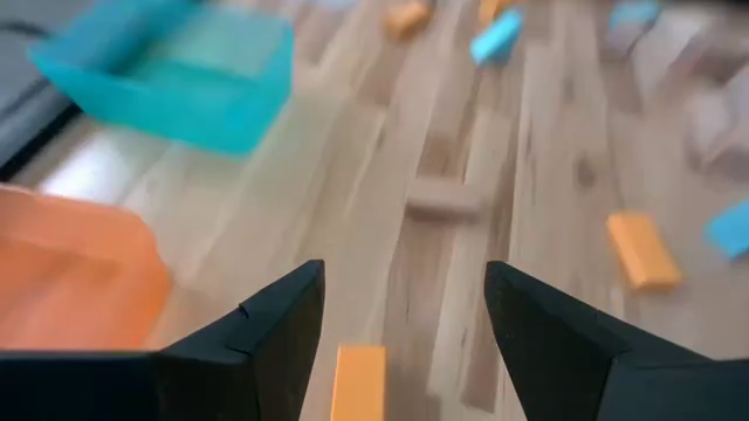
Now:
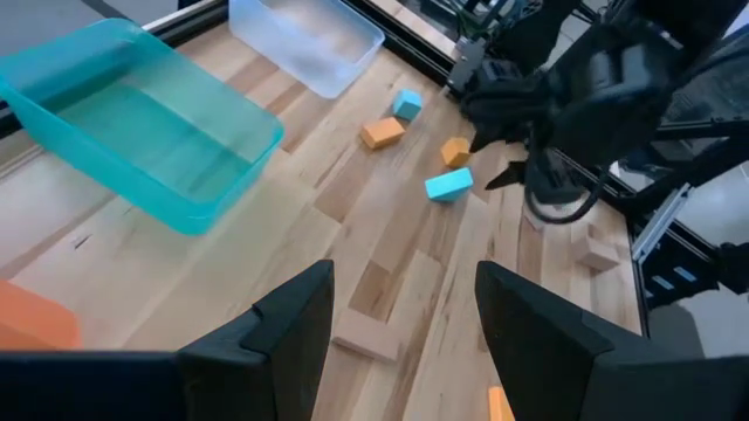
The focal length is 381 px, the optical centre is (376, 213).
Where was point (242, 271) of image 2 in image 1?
[298, 174]
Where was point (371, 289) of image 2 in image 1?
[436, 158]
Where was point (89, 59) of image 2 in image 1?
[110, 36]
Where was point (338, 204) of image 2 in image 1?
[380, 92]
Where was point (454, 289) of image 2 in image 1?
[534, 136]
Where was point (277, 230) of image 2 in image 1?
[323, 132]
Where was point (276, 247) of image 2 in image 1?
[325, 146]
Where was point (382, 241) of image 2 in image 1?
[435, 113]
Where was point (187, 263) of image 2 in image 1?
[245, 180]
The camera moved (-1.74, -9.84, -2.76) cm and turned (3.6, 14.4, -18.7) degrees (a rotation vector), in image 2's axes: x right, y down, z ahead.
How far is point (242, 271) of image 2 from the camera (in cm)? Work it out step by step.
Same point in image 1: (298, 174)
Lens distortion: small
With the camera's turn undone = (298, 174) rotated by (-3.6, -14.4, 18.7) degrees = (208, 155)
Parallax in y = 155 - 271 = -116 px
Pixels from centre = 155 - 213 = -58 px
Depth = (focal length * move down - pixels from centre * move ahead) / parallax = (381 * (-9.84) - (-58) * (-2.76)) / (-116) = (-3749.04 - 160.08) / (-116) = -3909.12 / (-116) = 33.7 cm
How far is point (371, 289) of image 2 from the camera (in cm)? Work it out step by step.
Same point in image 1: (436, 158)
Lens distortion: small
With the camera's turn undone = (436, 158) rotated by (-3.6, -14.4, 18.7) degrees = (352, 189)
Parallax in y = 189 - 289 = -100 px
Pixels from centre = 189 - 213 = -24 px
Depth = (focal length * move down - pixels from centre * move ahead) / parallax = (381 * (-9.84) - (-24) * (-2.76)) / (-100) = (-3749.04 - 66.24) / (-100) = -3815.28 / (-100) = 38.2 cm
